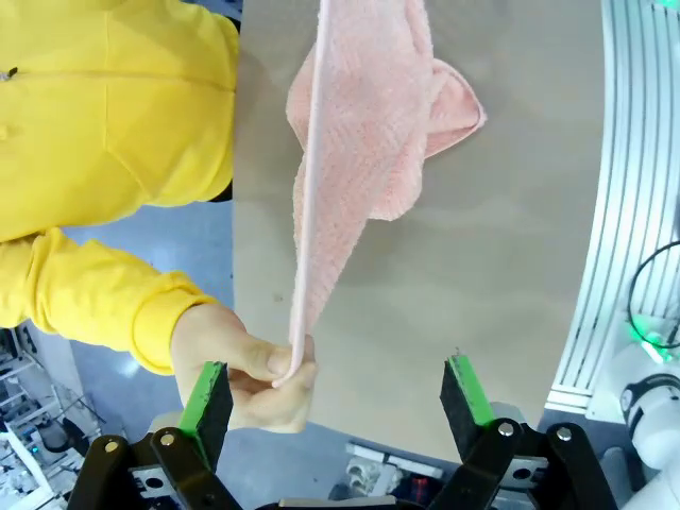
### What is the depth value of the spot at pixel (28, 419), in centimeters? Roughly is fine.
291 centimeters

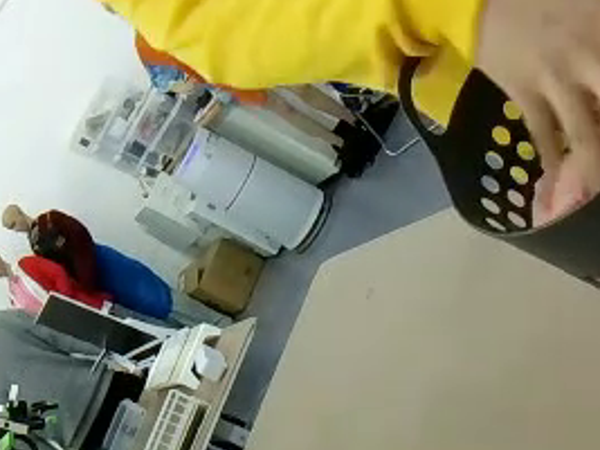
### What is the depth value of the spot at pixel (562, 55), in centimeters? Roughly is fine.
45 centimeters

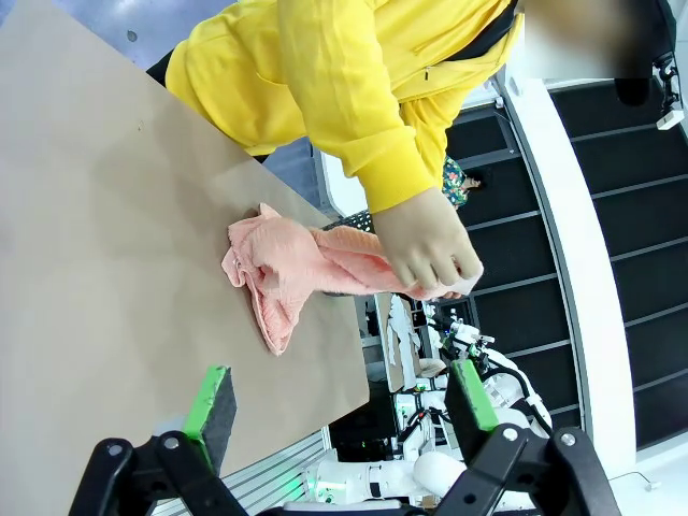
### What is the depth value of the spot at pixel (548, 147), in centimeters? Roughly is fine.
373 centimeters

